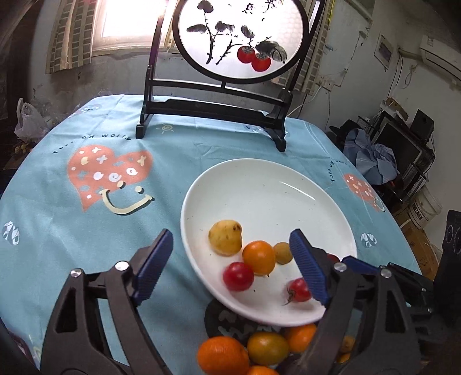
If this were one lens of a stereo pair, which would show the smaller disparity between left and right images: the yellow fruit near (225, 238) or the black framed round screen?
the black framed round screen
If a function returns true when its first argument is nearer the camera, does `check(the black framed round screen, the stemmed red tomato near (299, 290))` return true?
no
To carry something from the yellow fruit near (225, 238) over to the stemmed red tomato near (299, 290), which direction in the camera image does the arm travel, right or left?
right
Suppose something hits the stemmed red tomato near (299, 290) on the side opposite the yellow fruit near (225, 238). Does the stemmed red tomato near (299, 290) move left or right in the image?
left
